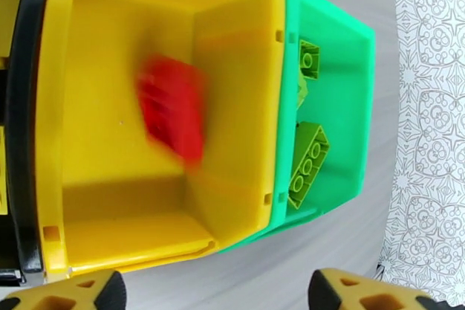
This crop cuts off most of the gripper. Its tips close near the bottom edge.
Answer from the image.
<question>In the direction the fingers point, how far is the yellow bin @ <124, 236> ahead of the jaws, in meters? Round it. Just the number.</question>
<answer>0.07</answer>
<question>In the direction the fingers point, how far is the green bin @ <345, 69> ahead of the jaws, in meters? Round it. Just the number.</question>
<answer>0.18</answer>
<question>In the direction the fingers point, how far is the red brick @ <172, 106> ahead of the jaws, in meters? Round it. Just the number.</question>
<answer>0.11</answer>
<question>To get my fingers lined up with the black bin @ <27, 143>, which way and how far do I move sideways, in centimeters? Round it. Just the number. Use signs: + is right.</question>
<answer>-6</answer>
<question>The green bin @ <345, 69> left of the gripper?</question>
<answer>Nope</answer>
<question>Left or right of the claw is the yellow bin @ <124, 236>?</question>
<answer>left</answer>
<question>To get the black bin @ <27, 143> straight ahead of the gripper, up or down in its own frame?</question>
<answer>up</answer>
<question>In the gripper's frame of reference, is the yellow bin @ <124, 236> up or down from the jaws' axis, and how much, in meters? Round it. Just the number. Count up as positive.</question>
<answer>-0.05</answer>
